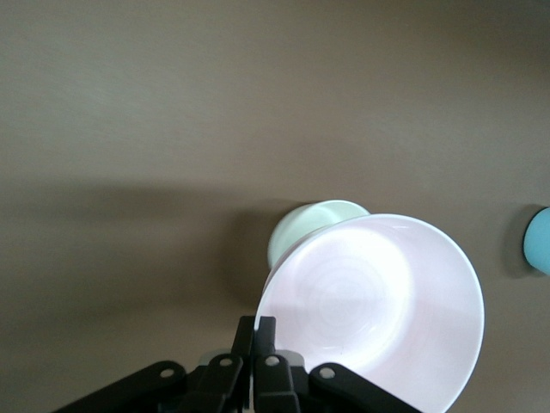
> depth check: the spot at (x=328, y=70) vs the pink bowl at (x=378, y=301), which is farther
The spot at (x=328, y=70)
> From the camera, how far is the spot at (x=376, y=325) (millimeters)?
About 200 millimeters
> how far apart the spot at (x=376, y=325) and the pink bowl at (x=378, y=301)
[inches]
About 0.6 inches
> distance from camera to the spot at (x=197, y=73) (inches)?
About 11.3 inches
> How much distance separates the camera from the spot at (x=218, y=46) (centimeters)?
About 28.8 centimeters
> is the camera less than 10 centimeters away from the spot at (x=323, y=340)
No
